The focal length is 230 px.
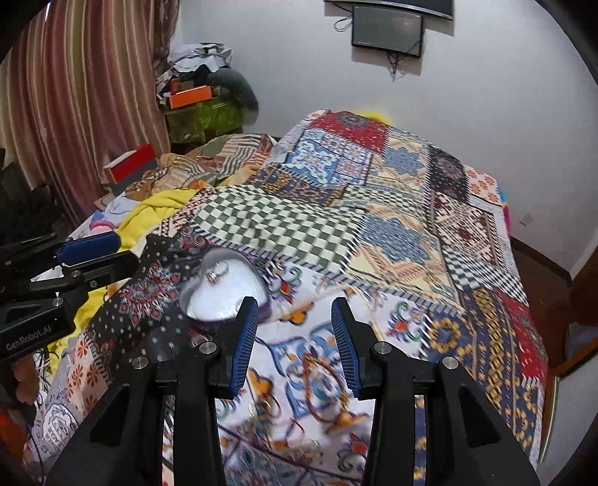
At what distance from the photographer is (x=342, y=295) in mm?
244

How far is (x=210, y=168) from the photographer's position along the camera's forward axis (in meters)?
0.898

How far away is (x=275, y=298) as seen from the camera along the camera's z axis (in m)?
0.261

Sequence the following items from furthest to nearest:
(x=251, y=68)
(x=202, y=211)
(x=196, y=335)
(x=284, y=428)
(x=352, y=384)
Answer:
(x=251, y=68) > (x=202, y=211) > (x=196, y=335) > (x=284, y=428) > (x=352, y=384)

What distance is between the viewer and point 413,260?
0.298m

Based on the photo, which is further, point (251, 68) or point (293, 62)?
point (251, 68)

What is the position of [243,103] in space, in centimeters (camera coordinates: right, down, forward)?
(-40.1, -103.0, 144.6)

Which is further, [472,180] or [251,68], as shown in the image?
[251,68]

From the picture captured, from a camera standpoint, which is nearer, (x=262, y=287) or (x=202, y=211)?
(x=262, y=287)

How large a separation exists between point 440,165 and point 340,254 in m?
0.536

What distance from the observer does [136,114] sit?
118.8cm

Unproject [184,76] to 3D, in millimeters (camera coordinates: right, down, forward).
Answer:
(-753, -1118, 1105)

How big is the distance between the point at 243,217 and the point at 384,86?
128.5 centimetres

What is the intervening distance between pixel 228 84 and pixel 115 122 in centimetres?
88.0

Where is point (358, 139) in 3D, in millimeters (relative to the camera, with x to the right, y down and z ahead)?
(182, -311, 632)

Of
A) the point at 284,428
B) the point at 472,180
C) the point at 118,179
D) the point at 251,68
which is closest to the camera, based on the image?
the point at 284,428

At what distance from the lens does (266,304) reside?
228 millimetres

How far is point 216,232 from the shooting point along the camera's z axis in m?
0.333

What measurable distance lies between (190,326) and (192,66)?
1.638 meters

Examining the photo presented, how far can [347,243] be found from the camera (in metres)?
0.298

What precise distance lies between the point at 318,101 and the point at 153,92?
4.036 feet

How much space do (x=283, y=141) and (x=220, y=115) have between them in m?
1.075

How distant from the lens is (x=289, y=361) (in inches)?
8.46
